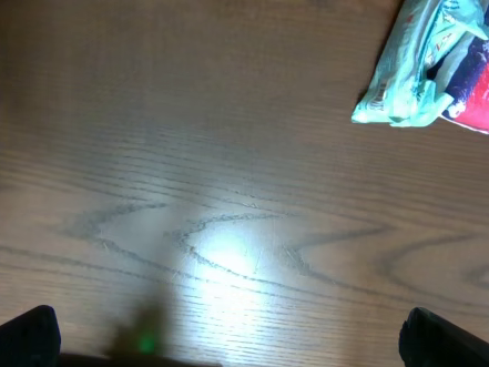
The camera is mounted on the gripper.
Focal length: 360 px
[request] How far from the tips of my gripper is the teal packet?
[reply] approx. 23.3cm
